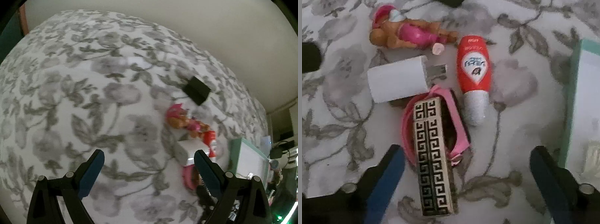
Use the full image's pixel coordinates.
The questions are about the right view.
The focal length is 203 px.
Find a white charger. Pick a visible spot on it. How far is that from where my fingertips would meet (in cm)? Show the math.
Where the fingertips would meet: pixel (467, 148), depth: about 12.9 cm
White charger: pixel (399, 83), depth: about 13.8 cm
Ahead = object depth - fingertip depth = 13.8 - 12.9 = 0.9 cm
Right of the fingertips: about -4.7 cm
Down from the fingertips: about -4.3 cm
Total distance = sqrt(ahead^2 + right^2 + down^2) = sqrt(0.9^2 + (-4.7)^2 + (-4.3)^2) = 6.4 cm
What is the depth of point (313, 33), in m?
0.219
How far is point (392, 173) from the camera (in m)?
0.091
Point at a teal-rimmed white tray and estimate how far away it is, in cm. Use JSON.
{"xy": [571, 98], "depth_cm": 14.1}
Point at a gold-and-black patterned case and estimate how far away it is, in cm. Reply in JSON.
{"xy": [434, 157], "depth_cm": 12.2}
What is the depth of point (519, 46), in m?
0.187
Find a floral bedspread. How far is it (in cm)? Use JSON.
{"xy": [330, 124], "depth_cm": 16.4}
